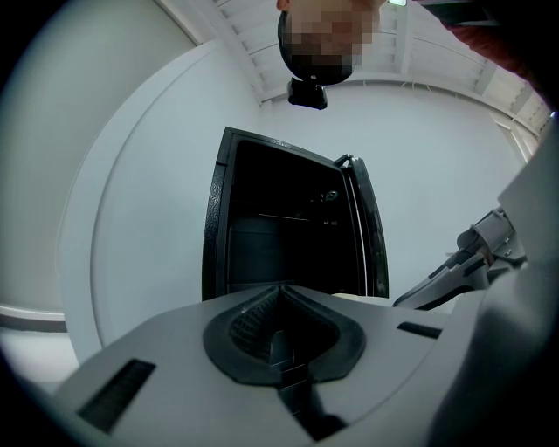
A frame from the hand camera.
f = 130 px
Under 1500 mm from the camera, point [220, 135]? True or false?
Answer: true
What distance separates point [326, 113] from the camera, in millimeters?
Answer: 1192 mm
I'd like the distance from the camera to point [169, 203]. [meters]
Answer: 0.448 m
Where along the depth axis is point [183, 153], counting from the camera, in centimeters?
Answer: 49.3 cm
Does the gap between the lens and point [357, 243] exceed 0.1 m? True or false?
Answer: true
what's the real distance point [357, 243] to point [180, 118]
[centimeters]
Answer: 89.8 cm
